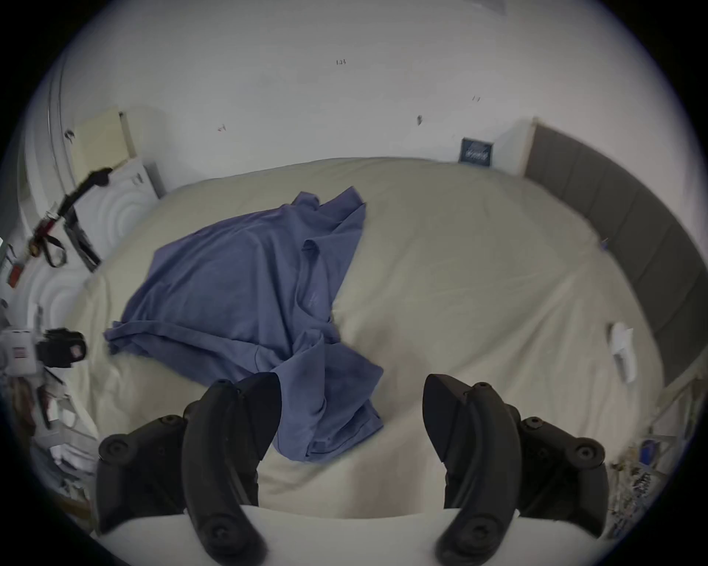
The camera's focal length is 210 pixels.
Pixel (457,251) is how far from the camera? -> around 0.358m
What depth does the camera see pixel (193,218) at? -> around 0.544m
What's the z-distance of pixel (260,129) from the camera? -> around 0.773m
Report the depth value at pixel (202,266). -> around 0.358m
